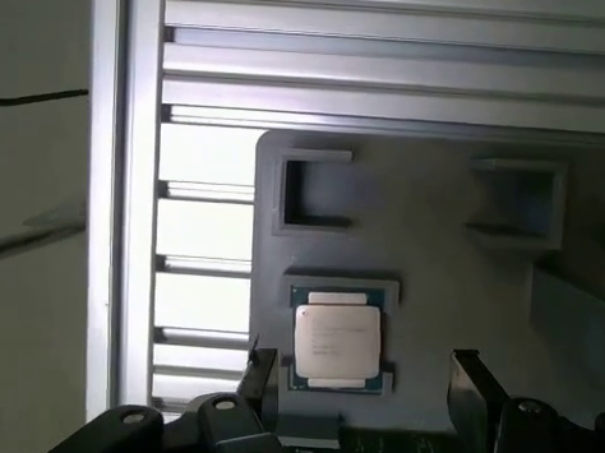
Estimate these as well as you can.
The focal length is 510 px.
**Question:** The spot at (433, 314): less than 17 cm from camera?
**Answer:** no

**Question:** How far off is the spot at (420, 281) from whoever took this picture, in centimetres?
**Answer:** about 25.8 cm

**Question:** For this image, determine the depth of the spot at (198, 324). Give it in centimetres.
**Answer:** about 27.7 cm

